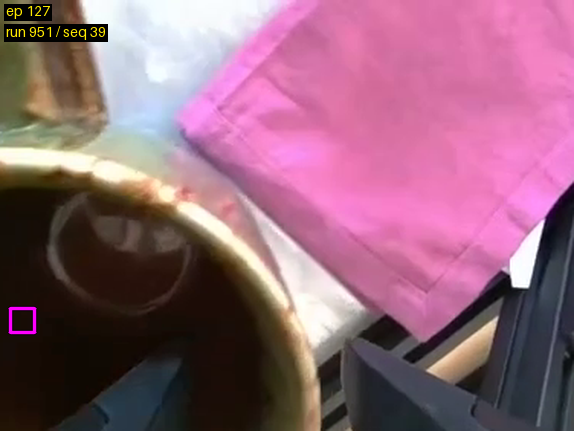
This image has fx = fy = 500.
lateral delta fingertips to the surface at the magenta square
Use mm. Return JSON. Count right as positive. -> {"right_mm": -86}
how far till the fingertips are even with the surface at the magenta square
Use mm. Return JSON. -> {"result_mm": 64}
